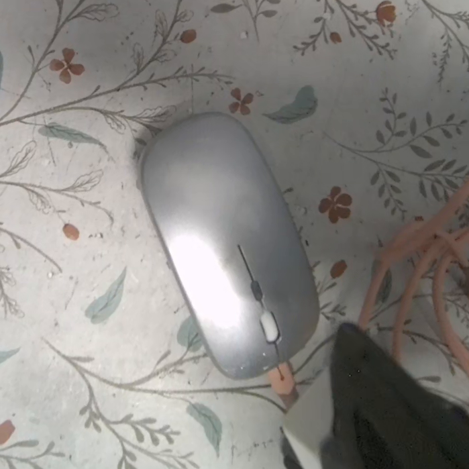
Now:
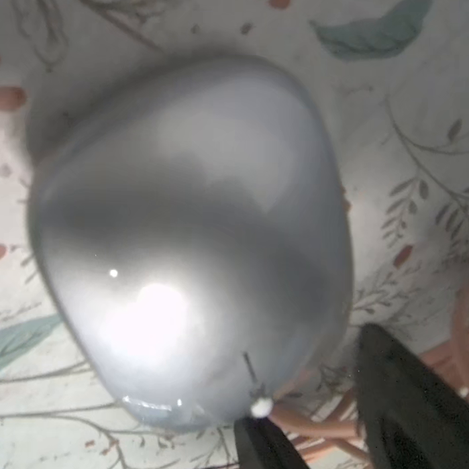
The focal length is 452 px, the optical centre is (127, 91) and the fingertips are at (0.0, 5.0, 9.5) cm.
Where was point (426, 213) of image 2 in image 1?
[409, 191]
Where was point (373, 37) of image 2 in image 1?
[296, 110]
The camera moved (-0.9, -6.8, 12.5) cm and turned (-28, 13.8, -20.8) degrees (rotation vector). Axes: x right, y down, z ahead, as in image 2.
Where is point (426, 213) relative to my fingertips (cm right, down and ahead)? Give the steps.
In image 1: (409, 191)
Lens distortion: small
With the camera's turn undone = (409, 191) rotated by (28, -13.8, 20.8) degrees = (262, 36)
Shift in y = 36 − 213 = -177 px
Pixels from centre = 36 − 91 = -55 px
Depth = (focal length × move down − pixels from centre × move ahead) ÷ shift = (452 × (-6.8) − (-55) × 12.5) ÷ (-177) = (-3073.6 − (-687.5)) ÷ (-177) = -2386.1 ÷ (-177) = 13.5 cm
Right of the camera ≈ 9.0 cm
Down from the camera ≈ 3.4 cm
From the fingertips = (right, down, depth) − fingertips = (9.0, 3.4, 13.5) − (0.0, 5.0, 9.5) = (9.0, -1.6, 4.0) cm
If I closed now, would that point be between the fingertips? no
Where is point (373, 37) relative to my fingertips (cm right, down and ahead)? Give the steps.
In image 1: (296, 110)
Lens distortion: small
With the camera's turn undone = (296, 110) rotated by (28, -13.8, 20.8) degrees = (211, -72)
Shift in x = 211 − 373 = -162 px
Pixels from centre = 211 − 127 = 84 px
Depth = (focal length × move right − pixels from centre × move ahead) ÷ shift = (452 × (-0.9) − 84 × 12.5) ÷ (-162) = (-406.8 − 1050) ÷ (-162) = -1456.8 ÷ (-162) = 9.0 cm
Right of the camera = (x − centre x) × depth ÷ focal length = (373 − 127) × 9.0 ÷ 452 = 4.9 cm
Down from the camera = (y − centre y) × depth ÷ focal length = (37 − 91) × 9.0 ÷ 452 = -1.1 cm
From the fingertips = (right, down, depth) − fingertips = (4.9, -1.1, 9.0) − (0.0, 5.0, 9.5) = (4.9, -6.1, -0.5) cm
If I closed now, would that point be between the fingertips? no
